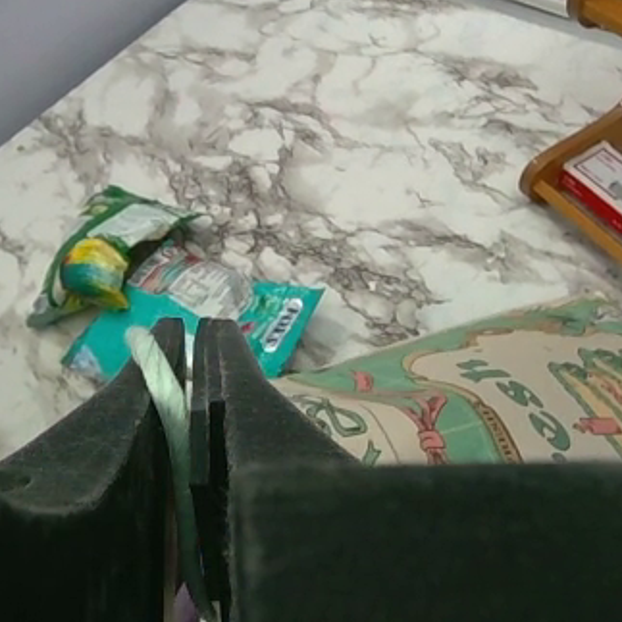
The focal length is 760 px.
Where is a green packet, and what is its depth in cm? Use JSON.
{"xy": [89, 266], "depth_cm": 56.4}
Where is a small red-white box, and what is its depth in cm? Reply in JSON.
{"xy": [605, 183], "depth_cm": 51.9}
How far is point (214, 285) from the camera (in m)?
0.563
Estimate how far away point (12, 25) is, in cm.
81.3
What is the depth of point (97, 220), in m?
0.627
